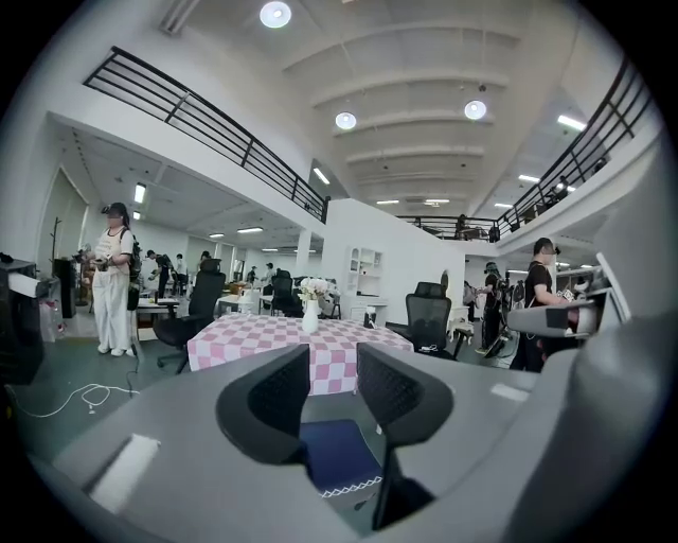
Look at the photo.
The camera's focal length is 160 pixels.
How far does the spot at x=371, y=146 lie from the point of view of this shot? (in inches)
around 194.2 inches
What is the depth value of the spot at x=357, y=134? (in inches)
around 177.7 inches
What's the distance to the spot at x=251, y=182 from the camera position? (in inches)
around 99.3 inches
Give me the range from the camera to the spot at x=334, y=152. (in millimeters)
around 5022 millimeters
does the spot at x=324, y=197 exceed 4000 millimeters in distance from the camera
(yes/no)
yes
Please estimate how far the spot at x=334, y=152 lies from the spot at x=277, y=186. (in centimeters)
around 312.1 centimeters
